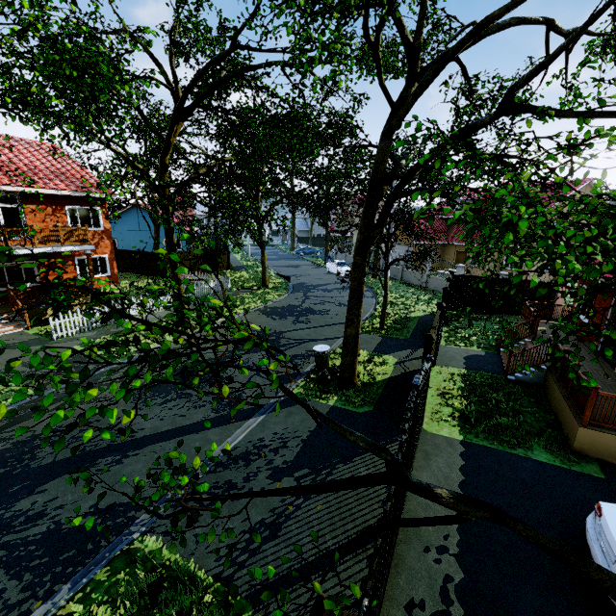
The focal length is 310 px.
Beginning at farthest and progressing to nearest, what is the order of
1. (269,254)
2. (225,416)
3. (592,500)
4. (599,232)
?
(269,254) > (225,416) > (592,500) > (599,232)

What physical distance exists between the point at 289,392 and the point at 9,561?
272 inches

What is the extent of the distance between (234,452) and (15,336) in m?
13.3

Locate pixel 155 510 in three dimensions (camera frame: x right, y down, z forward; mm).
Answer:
(-965, 1281, 1947)

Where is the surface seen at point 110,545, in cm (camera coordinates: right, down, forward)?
(-351, 421, 546)

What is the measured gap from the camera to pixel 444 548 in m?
5.34

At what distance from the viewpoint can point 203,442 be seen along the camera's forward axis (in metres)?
8.00

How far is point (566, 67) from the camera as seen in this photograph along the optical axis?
10.8m

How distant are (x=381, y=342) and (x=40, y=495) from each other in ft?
41.0

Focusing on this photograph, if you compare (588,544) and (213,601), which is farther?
(588,544)

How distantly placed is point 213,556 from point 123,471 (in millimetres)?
3210

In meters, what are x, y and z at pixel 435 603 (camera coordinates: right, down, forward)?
(1.89, 4.38, 4.56)

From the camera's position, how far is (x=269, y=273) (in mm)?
33250

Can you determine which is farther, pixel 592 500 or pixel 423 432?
pixel 423 432

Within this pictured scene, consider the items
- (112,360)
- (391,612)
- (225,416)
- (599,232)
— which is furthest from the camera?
(112,360)

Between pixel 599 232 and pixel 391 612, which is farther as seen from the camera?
pixel 391 612

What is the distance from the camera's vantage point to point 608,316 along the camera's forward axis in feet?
36.6

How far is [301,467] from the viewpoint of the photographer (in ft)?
23.4

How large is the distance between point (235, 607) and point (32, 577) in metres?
6.34

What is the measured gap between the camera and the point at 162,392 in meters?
10.2

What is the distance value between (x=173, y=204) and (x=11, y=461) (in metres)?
22.1

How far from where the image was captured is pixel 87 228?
16.7m

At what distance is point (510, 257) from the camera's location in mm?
1645
